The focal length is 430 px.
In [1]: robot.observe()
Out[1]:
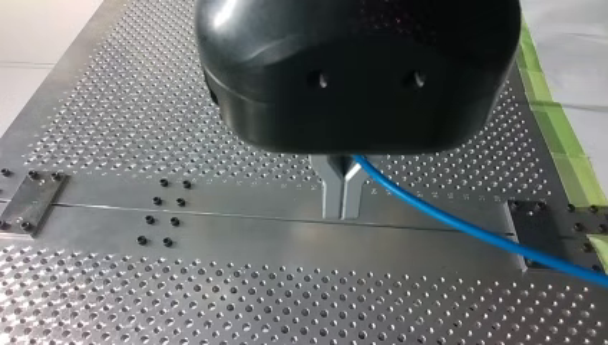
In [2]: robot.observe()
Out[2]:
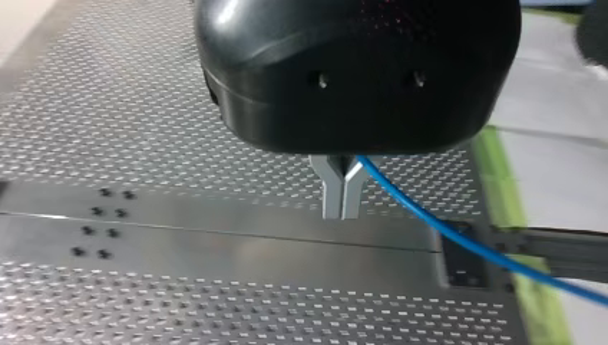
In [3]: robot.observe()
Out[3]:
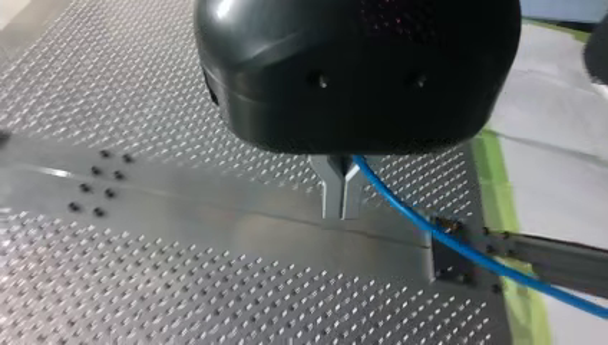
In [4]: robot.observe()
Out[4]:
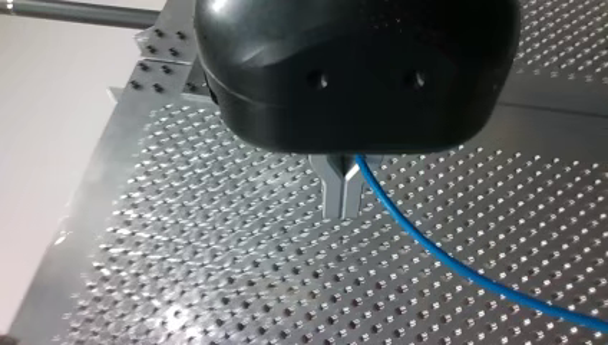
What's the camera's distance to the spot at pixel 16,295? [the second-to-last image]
roughly 45 cm
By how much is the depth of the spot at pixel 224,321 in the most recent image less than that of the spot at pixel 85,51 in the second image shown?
37 cm
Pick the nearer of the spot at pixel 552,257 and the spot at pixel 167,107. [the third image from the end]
the spot at pixel 552,257
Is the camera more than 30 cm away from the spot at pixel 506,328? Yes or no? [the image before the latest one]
yes
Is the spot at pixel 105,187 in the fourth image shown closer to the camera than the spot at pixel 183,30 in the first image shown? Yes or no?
yes
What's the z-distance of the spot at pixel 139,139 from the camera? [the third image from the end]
roughly 64 cm
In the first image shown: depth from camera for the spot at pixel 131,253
roughly 51 cm
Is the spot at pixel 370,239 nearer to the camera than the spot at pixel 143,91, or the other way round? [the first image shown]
the spot at pixel 370,239
